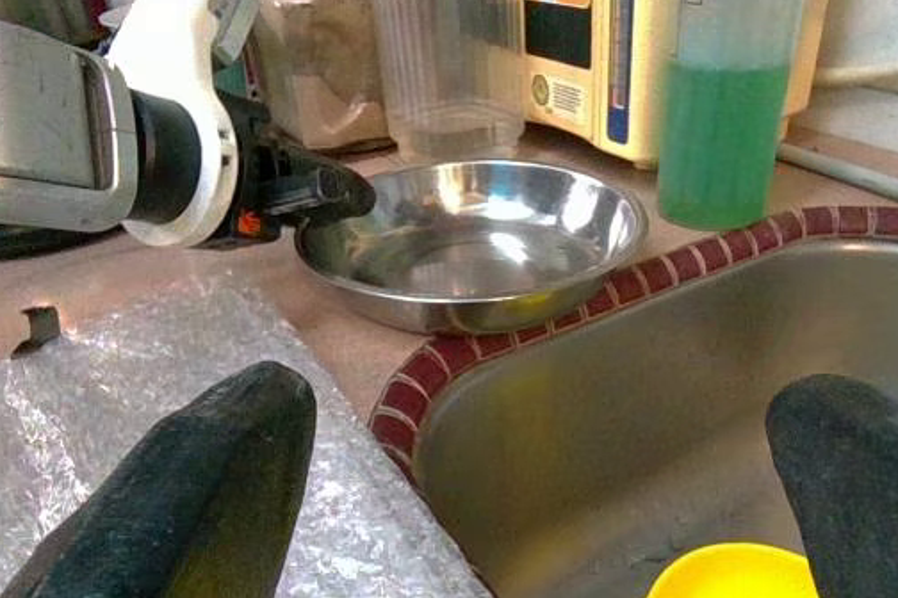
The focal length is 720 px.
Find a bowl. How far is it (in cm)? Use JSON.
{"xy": [474, 248], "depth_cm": 37.5}
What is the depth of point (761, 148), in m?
0.36
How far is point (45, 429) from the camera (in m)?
0.24
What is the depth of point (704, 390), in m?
0.40
